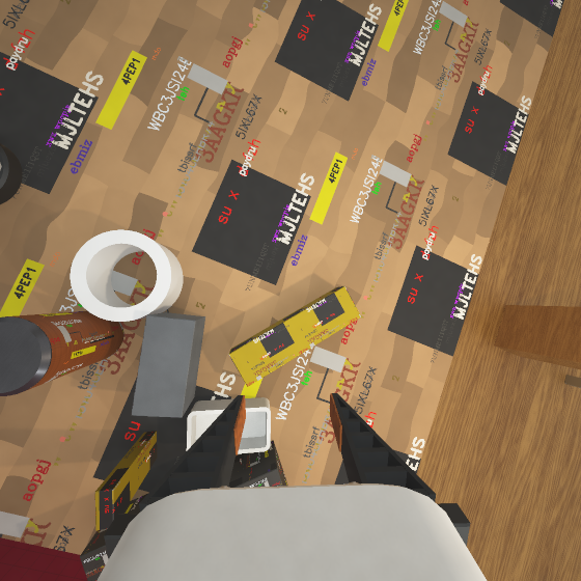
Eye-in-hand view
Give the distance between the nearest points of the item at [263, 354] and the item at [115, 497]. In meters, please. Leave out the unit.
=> 0.138
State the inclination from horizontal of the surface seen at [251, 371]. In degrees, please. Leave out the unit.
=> 0
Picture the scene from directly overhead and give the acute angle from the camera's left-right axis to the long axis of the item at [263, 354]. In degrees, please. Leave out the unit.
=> 29
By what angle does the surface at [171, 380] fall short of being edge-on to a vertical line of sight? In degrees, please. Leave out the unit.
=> 90
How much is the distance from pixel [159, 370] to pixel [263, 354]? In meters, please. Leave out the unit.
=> 0.121
